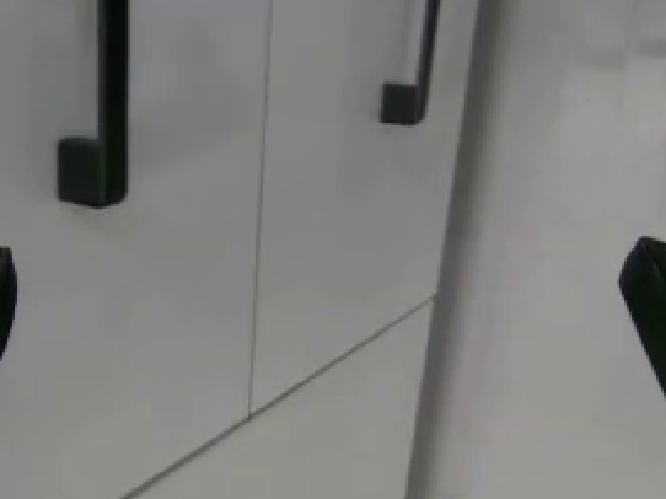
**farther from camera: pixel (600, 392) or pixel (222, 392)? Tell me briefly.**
Ranking pixel (600, 392) and pixel (222, 392) by depth, the farther comes out as pixel (600, 392).

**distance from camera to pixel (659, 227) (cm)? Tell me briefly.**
The z-distance from the camera to pixel (659, 227) is 58.6 centimetres.

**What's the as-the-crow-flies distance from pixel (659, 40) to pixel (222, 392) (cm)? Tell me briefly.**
The vector from pixel (659, 40) to pixel (222, 392) has a length of 39.7 centimetres.

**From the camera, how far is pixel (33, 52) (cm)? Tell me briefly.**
The estimated depth of pixel (33, 52) from the camera is 23.9 centimetres.

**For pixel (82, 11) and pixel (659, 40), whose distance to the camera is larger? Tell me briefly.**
Comparing pixel (659, 40) and pixel (82, 11), the more distant object is pixel (659, 40).

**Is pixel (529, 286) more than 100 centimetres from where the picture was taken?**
No.

